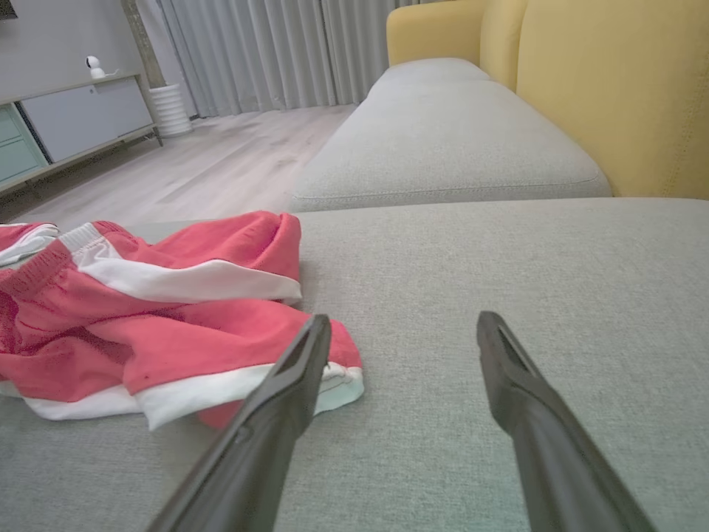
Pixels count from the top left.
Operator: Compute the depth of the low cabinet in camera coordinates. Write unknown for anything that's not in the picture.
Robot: Somewhere near 205.6 cm.
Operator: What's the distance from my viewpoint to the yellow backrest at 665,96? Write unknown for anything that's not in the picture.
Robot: That's 44.8 cm.
